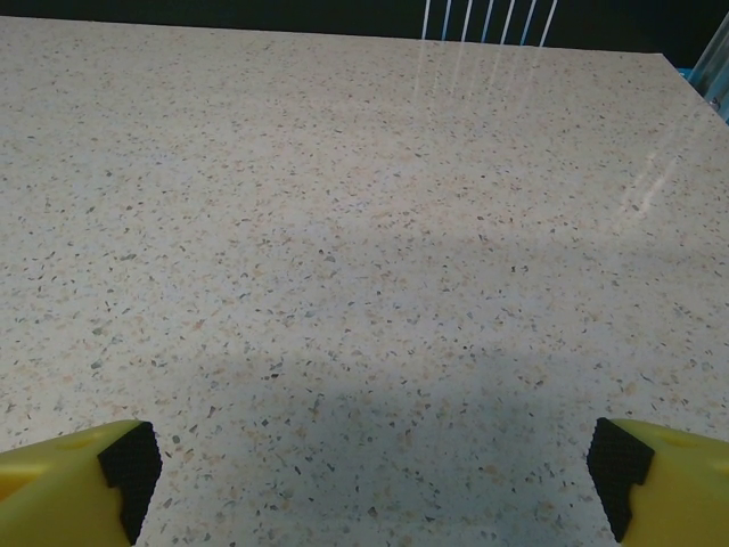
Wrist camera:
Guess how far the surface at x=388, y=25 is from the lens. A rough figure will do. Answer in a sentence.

The depth is 402 mm.

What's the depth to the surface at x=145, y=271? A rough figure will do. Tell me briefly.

Roughly 217 mm from the viewpoint.

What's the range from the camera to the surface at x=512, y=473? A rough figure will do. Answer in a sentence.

That's 164 mm.

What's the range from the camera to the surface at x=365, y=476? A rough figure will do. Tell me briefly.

161 mm.

